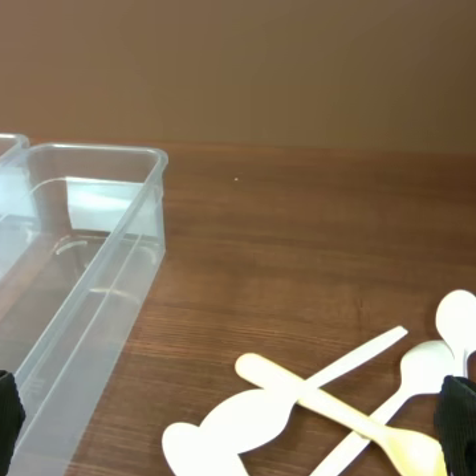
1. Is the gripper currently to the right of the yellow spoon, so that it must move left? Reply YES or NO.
NO
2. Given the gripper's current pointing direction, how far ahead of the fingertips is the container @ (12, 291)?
248 millimeters
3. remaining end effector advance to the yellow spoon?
101 millimeters
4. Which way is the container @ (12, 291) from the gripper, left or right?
Left
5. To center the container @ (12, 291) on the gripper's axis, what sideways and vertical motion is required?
190 millimeters left; 127 millimeters down
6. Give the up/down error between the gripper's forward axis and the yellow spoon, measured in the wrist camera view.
141 millimeters down
